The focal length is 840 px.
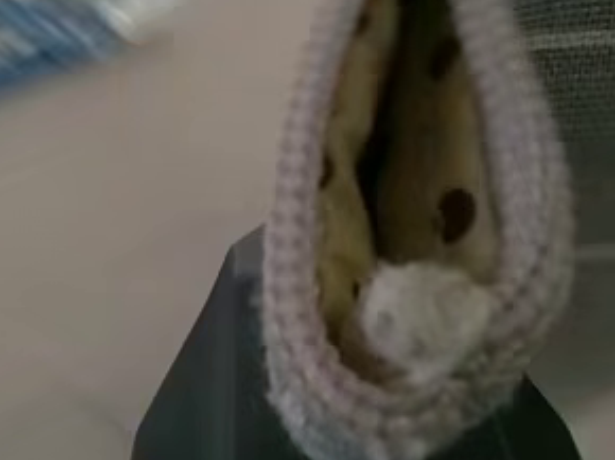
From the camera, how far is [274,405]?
0.064m

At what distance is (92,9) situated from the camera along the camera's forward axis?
38.9cm

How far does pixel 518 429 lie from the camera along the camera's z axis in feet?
0.214

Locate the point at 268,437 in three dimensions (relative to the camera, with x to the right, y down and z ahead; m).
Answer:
(-0.003, 0.015, 0.062)

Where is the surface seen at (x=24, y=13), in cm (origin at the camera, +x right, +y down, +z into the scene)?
(-13.6, -10.4, 38.7)

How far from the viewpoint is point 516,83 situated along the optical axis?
0.206 feet

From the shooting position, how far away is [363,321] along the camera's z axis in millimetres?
61

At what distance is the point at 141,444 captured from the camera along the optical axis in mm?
64

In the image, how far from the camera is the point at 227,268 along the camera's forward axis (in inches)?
2.94

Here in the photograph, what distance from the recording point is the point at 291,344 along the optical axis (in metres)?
0.061

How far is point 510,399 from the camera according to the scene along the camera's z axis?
0.215 feet

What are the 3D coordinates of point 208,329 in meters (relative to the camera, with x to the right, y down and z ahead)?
(-0.008, 0.008, 0.070)
